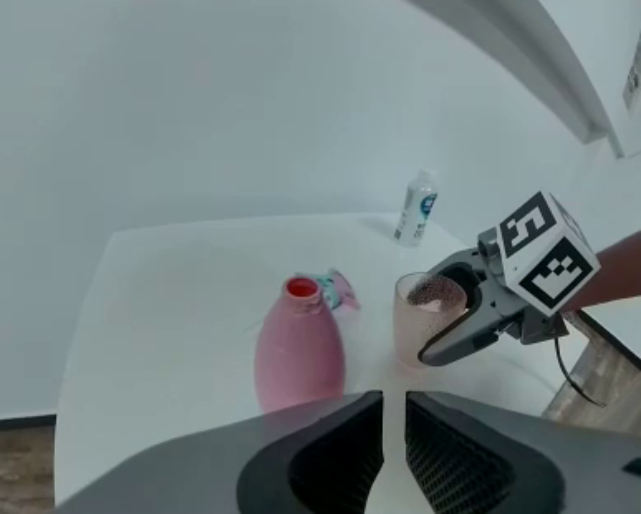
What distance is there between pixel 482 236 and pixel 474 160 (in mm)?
743

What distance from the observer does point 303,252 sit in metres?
0.487

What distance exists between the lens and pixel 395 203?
748 millimetres

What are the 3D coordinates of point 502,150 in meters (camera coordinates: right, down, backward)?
(0.679, -0.441, -0.765)

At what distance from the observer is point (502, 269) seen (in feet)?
0.605

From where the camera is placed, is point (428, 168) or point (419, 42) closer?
point (419, 42)

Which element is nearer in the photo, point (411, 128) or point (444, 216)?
point (411, 128)

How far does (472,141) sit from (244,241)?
771 millimetres

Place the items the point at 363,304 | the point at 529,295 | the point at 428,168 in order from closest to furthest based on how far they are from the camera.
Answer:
the point at 529,295 → the point at 363,304 → the point at 428,168

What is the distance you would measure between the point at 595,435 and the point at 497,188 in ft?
3.728

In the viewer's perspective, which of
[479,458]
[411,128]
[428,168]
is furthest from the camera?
[428,168]

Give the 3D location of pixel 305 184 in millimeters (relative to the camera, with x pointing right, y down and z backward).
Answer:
(-40, -177, -627)

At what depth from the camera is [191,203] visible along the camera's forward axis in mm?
561

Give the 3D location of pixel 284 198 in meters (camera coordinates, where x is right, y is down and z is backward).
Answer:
(-0.091, -0.143, -0.628)

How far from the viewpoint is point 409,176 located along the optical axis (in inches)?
27.94

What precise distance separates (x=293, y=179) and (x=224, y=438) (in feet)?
1.936

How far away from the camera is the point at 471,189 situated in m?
0.830

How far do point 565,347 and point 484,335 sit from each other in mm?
333

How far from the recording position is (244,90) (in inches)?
18.60

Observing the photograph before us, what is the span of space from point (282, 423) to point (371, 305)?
0.309 m

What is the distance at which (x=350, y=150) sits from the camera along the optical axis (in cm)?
61.2

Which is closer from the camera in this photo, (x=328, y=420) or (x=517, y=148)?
(x=328, y=420)

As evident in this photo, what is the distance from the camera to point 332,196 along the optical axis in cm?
66.6
